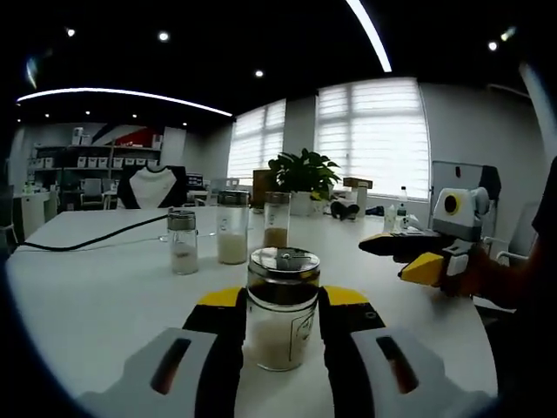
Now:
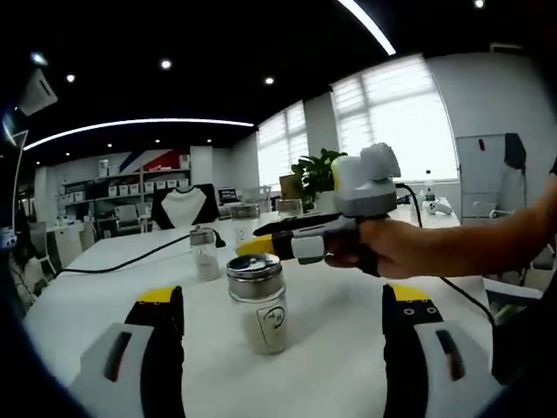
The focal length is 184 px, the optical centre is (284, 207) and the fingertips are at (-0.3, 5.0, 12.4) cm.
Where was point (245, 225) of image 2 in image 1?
[229, 214]
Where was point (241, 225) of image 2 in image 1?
[225, 213]
